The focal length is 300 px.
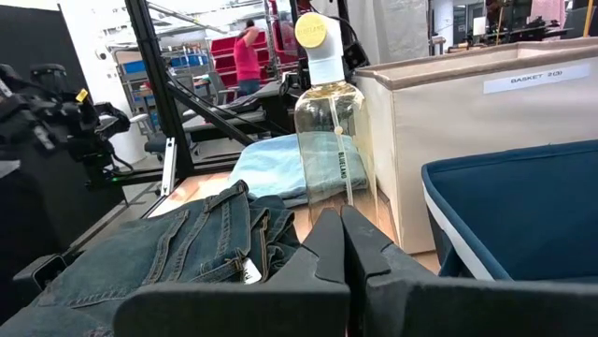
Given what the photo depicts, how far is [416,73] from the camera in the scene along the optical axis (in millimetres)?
557

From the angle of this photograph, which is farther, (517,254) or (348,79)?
(348,79)

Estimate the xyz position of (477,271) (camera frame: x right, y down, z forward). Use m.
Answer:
(0.107, 0.062, 0.182)

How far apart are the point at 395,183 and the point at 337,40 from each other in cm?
16.0

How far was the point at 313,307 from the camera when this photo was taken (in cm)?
3.5

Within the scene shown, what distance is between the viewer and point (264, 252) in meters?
0.33

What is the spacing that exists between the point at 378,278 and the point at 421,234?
326mm

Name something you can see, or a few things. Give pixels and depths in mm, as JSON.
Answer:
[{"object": "yellow cap", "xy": [312, 30], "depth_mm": 264}]

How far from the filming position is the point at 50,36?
2583 mm

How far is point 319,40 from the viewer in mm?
266

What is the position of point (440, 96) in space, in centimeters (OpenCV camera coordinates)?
(13.7, -7.2, 29.6)

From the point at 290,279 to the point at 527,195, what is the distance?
0.33 meters

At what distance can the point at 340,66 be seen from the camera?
11.35 inches

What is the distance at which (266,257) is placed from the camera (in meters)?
0.33

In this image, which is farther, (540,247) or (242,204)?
(242,204)

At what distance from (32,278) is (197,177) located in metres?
0.47

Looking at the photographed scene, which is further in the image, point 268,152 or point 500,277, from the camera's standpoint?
point 268,152

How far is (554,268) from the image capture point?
30.5 centimetres
